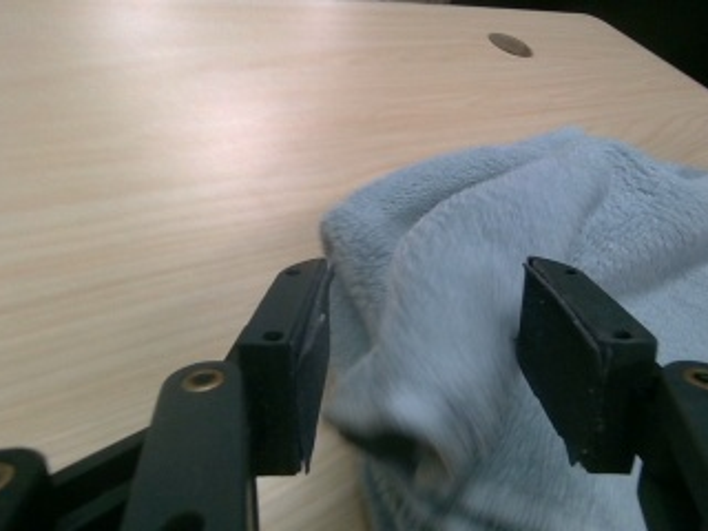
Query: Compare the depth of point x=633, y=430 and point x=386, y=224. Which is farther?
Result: point x=386, y=224
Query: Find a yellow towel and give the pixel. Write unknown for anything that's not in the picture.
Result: unknown
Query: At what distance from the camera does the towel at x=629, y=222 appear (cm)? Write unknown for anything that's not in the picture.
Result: 18.9 centimeters
